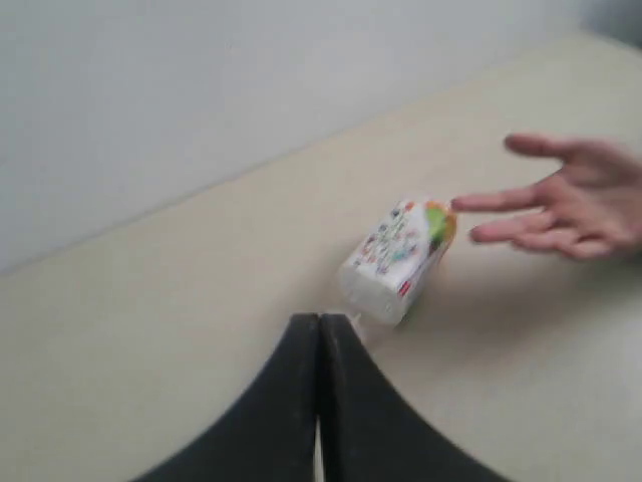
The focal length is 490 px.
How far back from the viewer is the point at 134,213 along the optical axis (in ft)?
1.81

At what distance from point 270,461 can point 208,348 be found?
1.212 feet

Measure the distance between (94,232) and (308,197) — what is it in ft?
0.76

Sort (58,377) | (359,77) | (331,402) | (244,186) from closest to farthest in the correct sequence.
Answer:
(331,402)
(58,377)
(244,186)
(359,77)

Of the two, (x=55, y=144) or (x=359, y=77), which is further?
(x=359, y=77)

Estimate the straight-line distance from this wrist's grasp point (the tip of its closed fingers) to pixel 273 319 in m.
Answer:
0.32

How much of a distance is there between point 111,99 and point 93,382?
0.808ft

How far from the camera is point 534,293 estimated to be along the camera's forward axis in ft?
1.40

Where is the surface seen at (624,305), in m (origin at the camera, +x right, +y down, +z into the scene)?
(0.253, 0.072, 0.415)

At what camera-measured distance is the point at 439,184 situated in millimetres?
528

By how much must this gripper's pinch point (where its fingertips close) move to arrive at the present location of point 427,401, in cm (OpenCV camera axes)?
(7.9, 10.4, 25.2)

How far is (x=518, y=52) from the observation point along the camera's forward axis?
73.8 centimetres

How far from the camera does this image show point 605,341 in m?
0.39

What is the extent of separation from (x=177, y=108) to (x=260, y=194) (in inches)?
4.76

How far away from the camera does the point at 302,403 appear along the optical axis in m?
0.08

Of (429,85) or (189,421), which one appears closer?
(189,421)

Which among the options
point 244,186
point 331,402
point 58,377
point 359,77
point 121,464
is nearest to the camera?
point 331,402

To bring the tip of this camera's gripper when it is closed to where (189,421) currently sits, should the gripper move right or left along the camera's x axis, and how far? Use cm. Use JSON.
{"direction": "left", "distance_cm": 9.9}

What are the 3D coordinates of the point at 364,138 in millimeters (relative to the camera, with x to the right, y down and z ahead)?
(54, -97, 591)

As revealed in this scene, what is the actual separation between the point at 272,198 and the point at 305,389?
1.486ft

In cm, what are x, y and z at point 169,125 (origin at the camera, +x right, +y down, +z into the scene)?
(-15.4, -9.6, 50.8)

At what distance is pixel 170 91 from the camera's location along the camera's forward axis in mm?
485

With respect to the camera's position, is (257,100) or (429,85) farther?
(429,85)

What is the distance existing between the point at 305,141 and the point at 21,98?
307 millimetres

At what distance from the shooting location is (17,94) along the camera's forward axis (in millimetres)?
406

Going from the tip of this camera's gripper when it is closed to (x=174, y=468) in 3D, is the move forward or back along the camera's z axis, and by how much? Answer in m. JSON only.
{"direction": "back", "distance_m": 0.060}

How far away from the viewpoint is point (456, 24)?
0.67 metres
